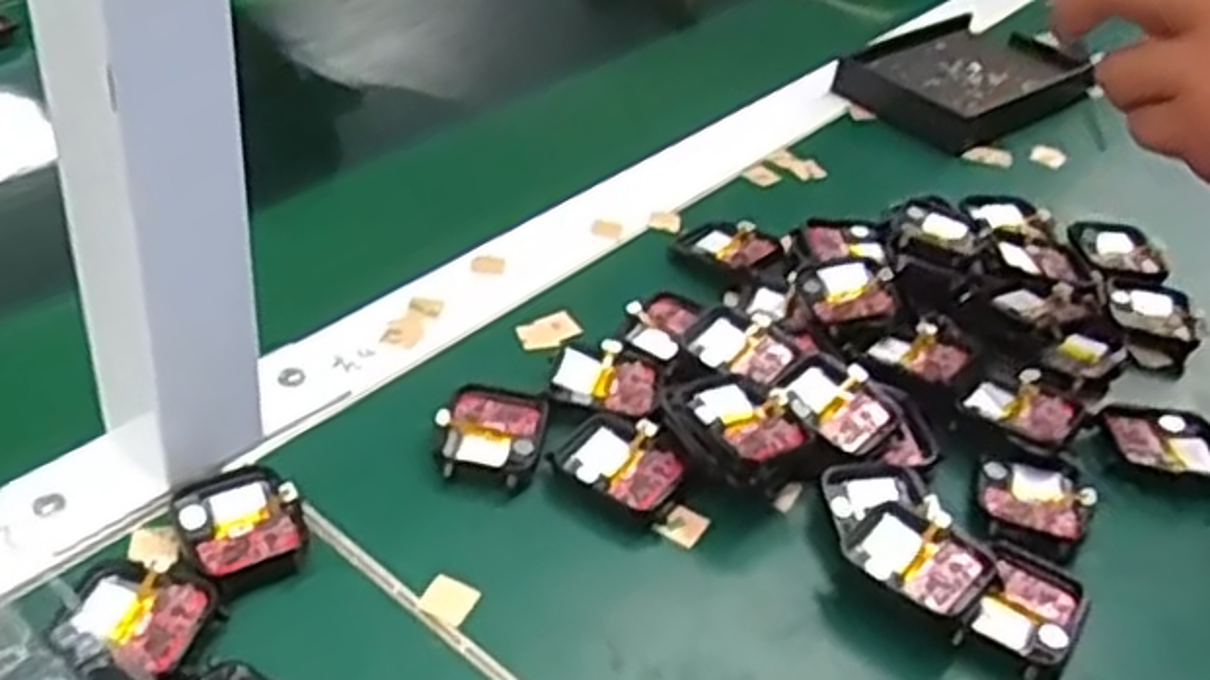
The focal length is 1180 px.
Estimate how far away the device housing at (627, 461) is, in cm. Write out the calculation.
Edge pixels: (576, 431), (680, 494)
Physical size ≈ 4.3 cm
Size in the image = √((680 - 576)² + (494 - 431)²) = 122 px
Depth = focal length × physical size / size in the image = 1180 × 4.3 / 122 = 41.6 cm
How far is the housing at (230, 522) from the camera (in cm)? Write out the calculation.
Edge pixels: (180, 551), (303, 507)
Physical size ≈ 4.2 cm
Size in the image = √((303 - 180)² + (551 - 507)²) = 131 px
Depth = focal length × physical size / size in the image = 1180 × 4.2 / 131 = 37.8 cm
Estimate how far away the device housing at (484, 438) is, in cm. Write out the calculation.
Edge pixels: (434, 423), (547, 423)
Physical size ≈ 4.1 cm
Size in the image = 547 - 434 = 113 px
Depth = focal length × physical size / size in the image = 1180 × 4.1 / 113 = 42.8 cm
